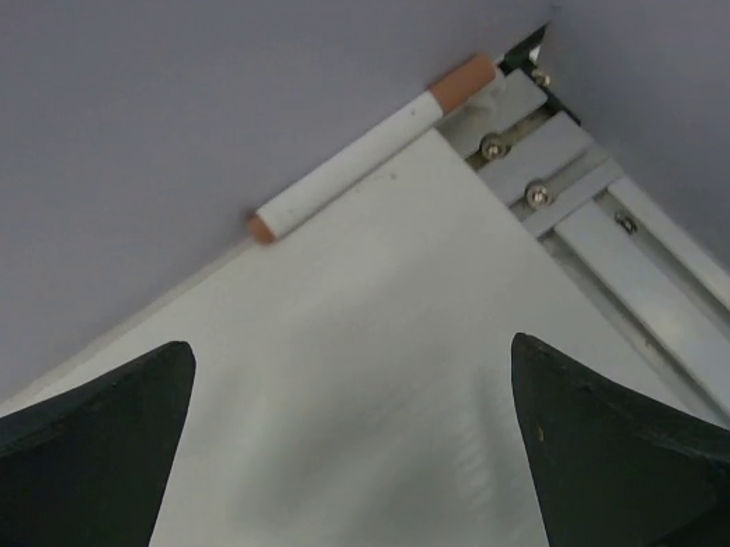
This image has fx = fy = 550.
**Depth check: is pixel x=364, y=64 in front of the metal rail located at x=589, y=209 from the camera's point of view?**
yes

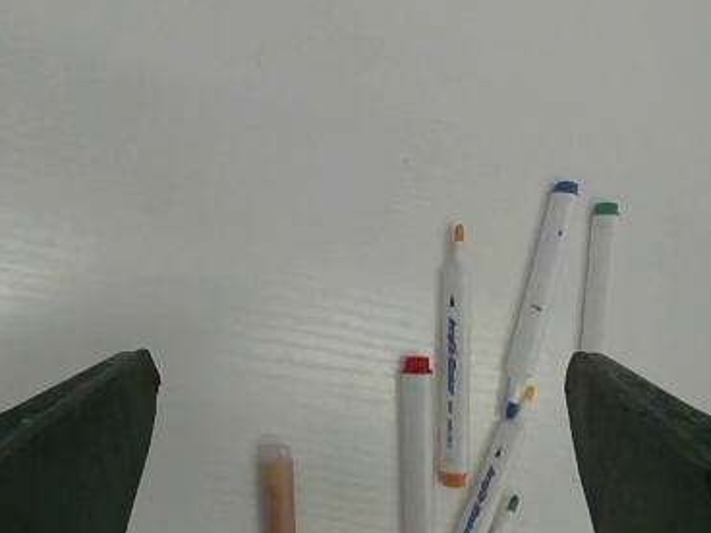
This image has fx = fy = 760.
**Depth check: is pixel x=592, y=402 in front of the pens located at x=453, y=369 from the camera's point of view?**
yes

